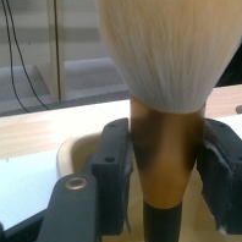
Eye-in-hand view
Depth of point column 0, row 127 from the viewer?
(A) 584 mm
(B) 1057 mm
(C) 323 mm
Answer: (C) 323 mm
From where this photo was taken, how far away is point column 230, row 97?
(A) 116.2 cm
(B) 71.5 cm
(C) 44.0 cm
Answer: (C) 44.0 cm
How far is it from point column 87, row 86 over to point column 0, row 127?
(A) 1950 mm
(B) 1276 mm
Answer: (B) 1276 mm
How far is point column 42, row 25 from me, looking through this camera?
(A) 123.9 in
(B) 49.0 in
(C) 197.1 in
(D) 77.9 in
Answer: (B) 49.0 in
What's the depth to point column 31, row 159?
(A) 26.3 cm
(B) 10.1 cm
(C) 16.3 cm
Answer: (A) 26.3 cm
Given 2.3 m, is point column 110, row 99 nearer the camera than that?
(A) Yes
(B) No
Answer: (A) Yes
